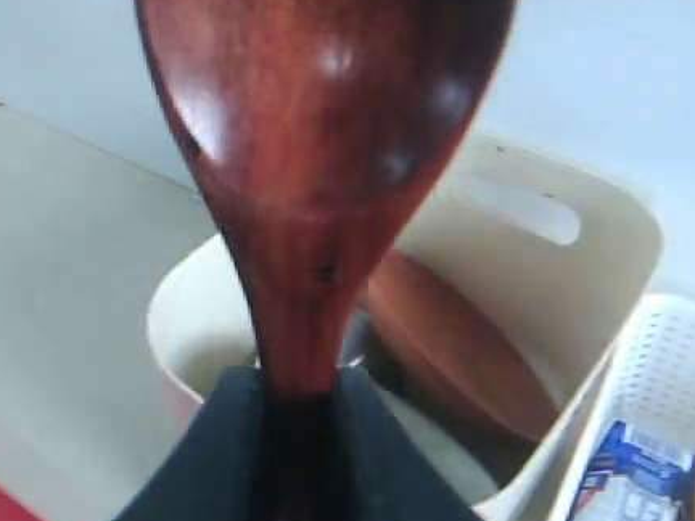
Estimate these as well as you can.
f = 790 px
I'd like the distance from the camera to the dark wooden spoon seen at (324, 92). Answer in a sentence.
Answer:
The dark wooden spoon seen at (324, 92) sits 9.3 centimeters from the camera.
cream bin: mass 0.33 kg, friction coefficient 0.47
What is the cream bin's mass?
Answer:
The cream bin's mass is 0.33 kg.
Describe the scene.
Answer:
A glossy reddish-brown wooden utensil is held upright by dark gripper fingers close to the camera. Behind it is a cream bin with a handle slot, holding another reddish-brown object and other items. To the right is part of a white perforated basket with a blue and white package in it.
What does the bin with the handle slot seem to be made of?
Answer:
Cream-colored plastic
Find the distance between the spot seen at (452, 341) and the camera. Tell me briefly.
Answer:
The spot seen at (452, 341) sits 45.4 centimeters from the camera.
